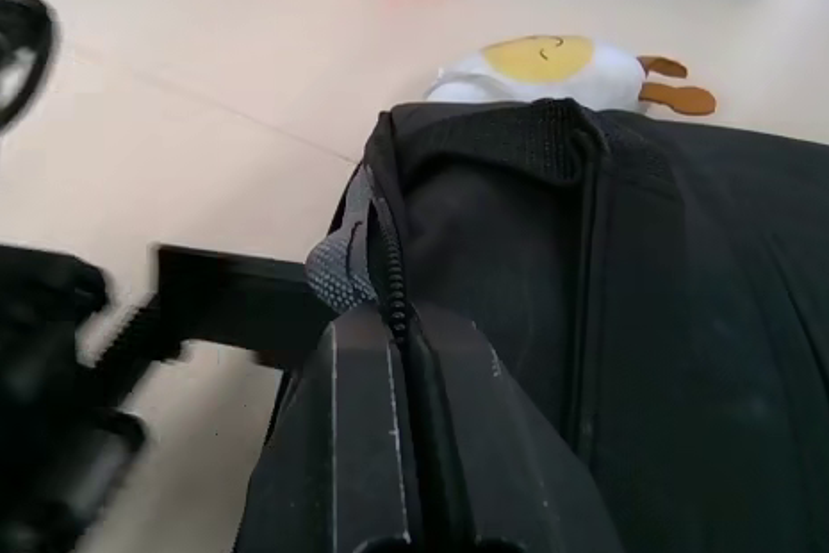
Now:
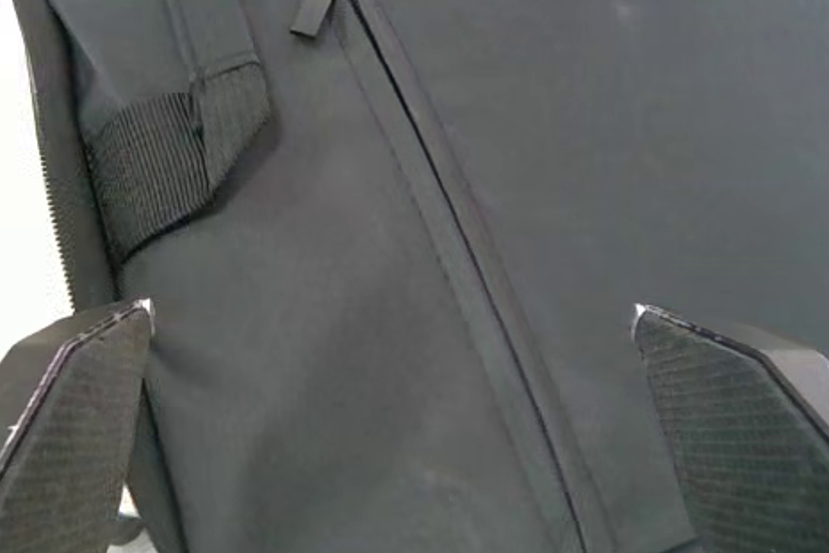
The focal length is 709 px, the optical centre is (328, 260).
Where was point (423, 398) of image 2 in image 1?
out of view
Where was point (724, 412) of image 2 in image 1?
on the gripper
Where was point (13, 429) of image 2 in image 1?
on the gripper
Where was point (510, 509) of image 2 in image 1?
out of view
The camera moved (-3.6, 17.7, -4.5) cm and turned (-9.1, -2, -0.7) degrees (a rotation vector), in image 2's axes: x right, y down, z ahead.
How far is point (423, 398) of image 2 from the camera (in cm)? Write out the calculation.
In image 1: out of view, so can't triangulate
Estimated depth ~ 20.3 cm
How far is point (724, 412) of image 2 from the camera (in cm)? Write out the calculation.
In image 1: it moves with the camera, so can't triangulate
Estimated depth ~ 8.3 cm
